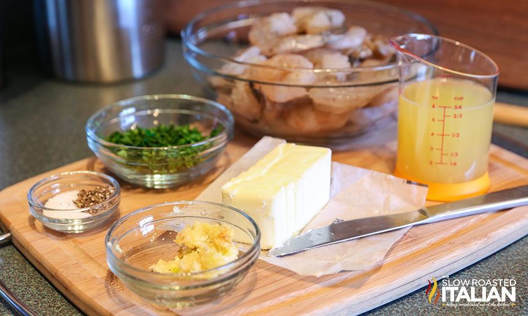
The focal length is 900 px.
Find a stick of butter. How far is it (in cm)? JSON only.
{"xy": [282, 190], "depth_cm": 52.3}
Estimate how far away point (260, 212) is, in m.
0.520
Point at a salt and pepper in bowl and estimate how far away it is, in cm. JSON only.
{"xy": [74, 200], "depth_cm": 55.8}
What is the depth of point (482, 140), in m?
0.571
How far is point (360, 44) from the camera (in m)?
0.641
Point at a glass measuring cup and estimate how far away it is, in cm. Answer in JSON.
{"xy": [445, 115], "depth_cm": 56.1}
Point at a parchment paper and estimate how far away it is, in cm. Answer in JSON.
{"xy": [341, 206], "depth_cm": 57.2}
